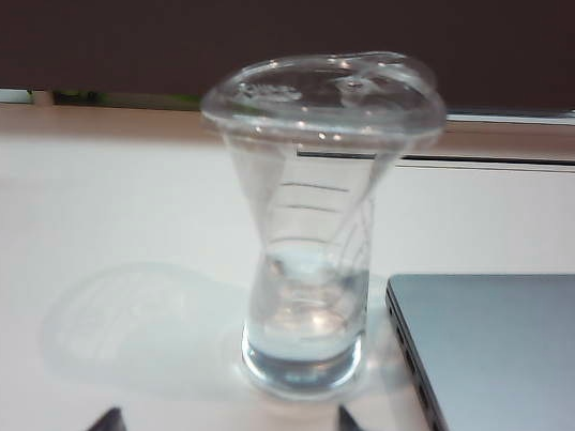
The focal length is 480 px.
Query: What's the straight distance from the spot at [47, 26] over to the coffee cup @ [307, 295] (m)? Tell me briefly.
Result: From the spot at [47, 26] to the coffee cup @ [307, 295] it is 0.517 metres.
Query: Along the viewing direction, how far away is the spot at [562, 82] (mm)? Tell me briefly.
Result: The spot at [562, 82] is at a depth of 598 millimetres.
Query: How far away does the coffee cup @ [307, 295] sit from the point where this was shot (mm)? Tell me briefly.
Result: The coffee cup @ [307, 295] has a depth from the camera of 219 millimetres.
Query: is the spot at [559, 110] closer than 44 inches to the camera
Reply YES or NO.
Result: YES
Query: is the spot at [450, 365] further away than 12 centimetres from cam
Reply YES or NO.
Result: YES
